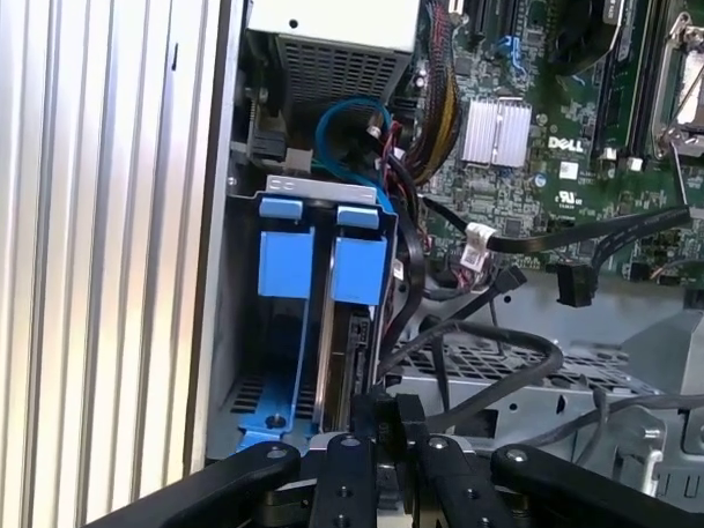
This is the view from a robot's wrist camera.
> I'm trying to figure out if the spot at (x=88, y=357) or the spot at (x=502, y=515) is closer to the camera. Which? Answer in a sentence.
The nearer to the camera, of the spot at (x=88, y=357) and the spot at (x=502, y=515), is the spot at (x=502, y=515).
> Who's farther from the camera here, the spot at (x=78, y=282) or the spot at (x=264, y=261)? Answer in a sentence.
Of the spot at (x=78, y=282) and the spot at (x=264, y=261), the more distant from the viewpoint is the spot at (x=78, y=282).
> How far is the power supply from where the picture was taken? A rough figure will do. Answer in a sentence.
The estimated depth of the power supply from the camera is 0.18m.
